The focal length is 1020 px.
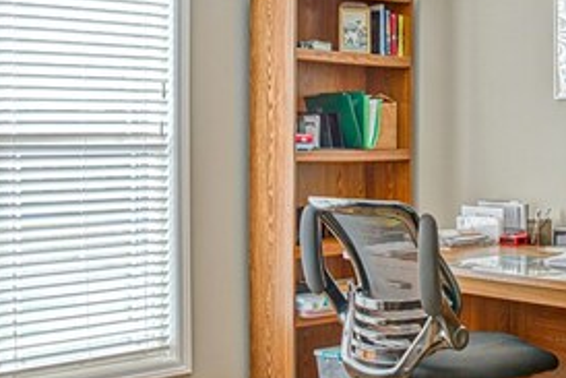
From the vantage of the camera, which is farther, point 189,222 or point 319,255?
point 189,222

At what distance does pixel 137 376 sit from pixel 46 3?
152 centimetres

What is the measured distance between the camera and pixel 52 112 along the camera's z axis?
13.1ft

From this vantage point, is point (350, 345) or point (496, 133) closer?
point (350, 345)

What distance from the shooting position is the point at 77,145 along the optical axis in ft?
13.3

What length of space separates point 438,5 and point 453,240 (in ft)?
3.75

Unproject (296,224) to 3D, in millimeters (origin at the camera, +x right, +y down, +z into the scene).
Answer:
(59, 144, 4261)

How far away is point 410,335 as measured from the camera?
9.96ft

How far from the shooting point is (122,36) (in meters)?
4.15

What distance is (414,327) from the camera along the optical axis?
3030mm

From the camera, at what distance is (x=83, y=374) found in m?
4.11

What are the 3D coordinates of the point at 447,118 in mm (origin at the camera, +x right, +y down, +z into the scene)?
(742, -317, 4564)

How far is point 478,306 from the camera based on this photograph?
4142mm

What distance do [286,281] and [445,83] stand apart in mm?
1157

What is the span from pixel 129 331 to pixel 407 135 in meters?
1.53

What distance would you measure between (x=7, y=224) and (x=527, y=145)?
2.08 metres

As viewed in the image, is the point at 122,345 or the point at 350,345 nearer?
the point at 350,345

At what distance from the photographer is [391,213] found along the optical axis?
2968mm

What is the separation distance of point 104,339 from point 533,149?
1.90 meters

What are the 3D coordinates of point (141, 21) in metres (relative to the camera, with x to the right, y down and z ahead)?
(-0.57, -0.68, 4.20)

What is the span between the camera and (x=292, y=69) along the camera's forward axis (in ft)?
13.8
